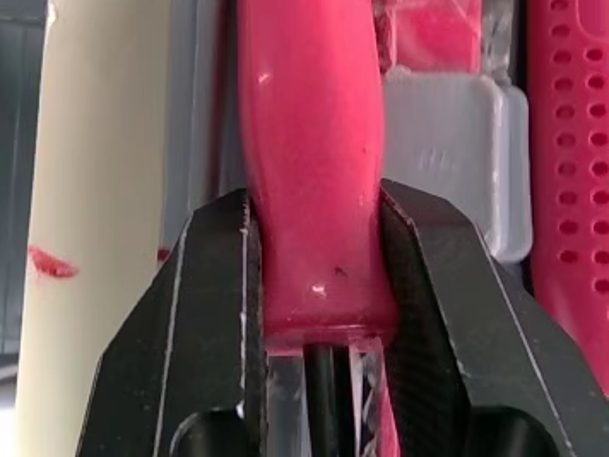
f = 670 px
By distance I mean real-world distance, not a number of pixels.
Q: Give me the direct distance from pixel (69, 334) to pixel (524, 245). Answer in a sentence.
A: The vector from pixel (69, 334) to pixel (524, 245) has a length of 81 millimeters.
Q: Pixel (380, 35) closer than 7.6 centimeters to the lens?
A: nope
